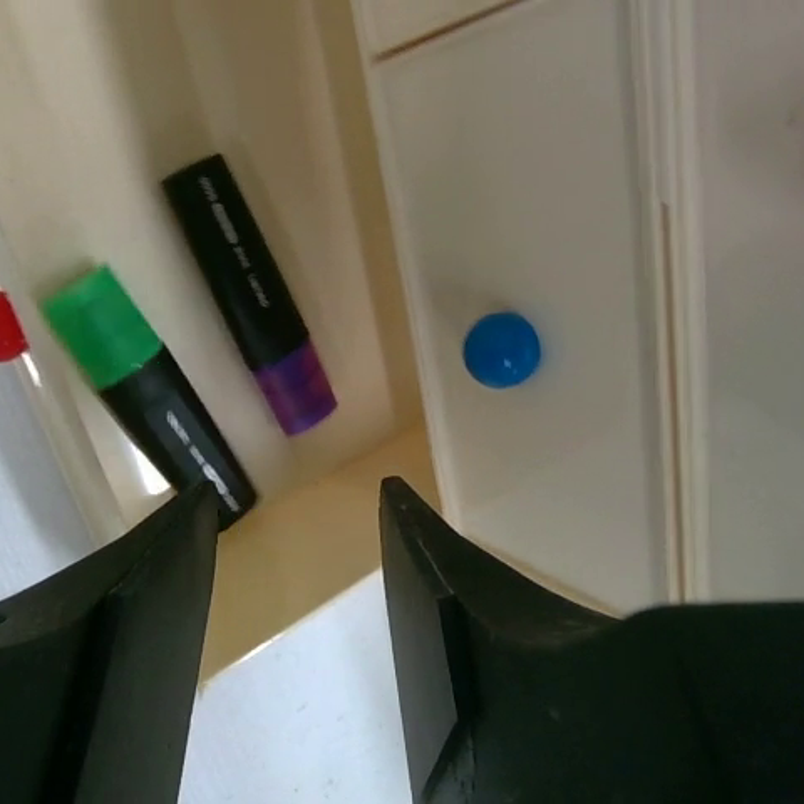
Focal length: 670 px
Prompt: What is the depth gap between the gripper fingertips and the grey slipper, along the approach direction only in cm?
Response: not in frame

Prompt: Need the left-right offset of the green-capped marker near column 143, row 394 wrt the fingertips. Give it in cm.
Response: left: 5.5 cm

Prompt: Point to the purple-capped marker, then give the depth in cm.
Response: column 252, row 293, 23.6 cm

